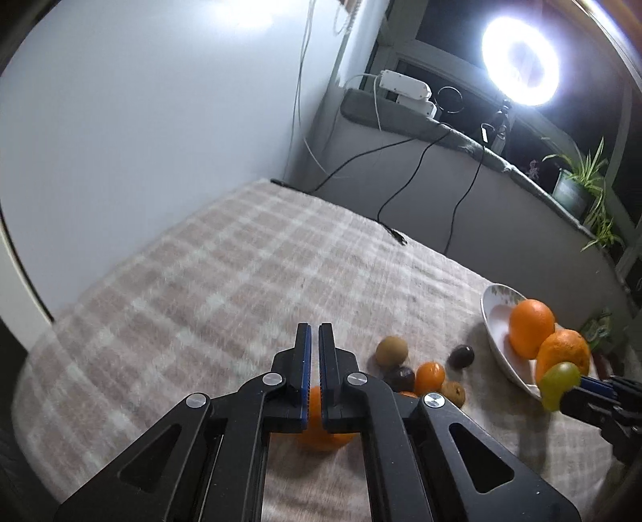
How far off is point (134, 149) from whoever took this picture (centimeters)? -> It's about 15.3 centimeters away.
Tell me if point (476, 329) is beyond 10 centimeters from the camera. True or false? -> True.
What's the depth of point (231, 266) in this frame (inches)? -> Depth: 8.5 inches.
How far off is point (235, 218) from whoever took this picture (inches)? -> Point (235, 218) sits about 10.8 inches away.
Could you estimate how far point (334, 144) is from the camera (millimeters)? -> About 556 millimeters.
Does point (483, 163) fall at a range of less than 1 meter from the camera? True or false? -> True.
